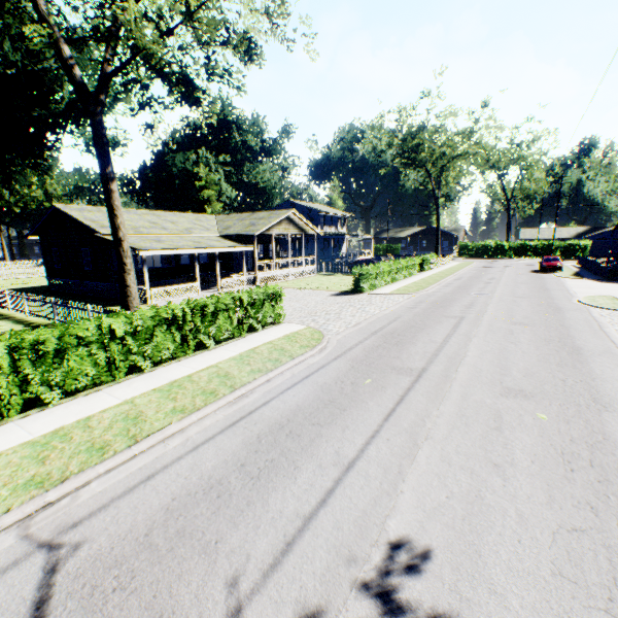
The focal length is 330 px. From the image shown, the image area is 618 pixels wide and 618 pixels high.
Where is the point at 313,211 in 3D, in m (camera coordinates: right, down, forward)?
(0.63, -14.98, 51.15)

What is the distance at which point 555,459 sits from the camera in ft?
18.9

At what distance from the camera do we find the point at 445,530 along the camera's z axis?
4355 mm

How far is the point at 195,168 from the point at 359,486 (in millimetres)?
61704

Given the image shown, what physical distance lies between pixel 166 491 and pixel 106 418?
2947 mm

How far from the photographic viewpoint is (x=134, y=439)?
247 inches

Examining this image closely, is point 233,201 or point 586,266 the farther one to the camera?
point 233,201

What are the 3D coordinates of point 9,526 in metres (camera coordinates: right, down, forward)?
(-4.15, 3.02, 4.45)

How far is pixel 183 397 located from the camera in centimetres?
800

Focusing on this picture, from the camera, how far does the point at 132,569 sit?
3.85 metres

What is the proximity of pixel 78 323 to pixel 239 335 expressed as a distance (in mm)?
5583

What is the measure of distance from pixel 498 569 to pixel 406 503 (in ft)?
4.15

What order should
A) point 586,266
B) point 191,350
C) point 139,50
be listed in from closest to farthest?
point 191,350 → point 139,50 → point 586,266

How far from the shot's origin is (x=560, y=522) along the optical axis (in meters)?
4.48

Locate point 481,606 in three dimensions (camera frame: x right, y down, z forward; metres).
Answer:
(1.81, 3.13, 3.45)

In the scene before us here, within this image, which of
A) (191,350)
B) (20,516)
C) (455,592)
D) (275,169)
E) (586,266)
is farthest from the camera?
(275,169)

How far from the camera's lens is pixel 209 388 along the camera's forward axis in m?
8.44

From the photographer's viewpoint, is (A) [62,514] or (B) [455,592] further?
(A) [62,514]

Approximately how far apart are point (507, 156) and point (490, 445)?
75.2m

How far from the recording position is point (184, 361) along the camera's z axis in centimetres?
1048

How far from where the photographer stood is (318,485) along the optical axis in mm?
5177

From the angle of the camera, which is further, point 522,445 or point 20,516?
point 522,445

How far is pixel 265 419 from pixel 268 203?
213ft
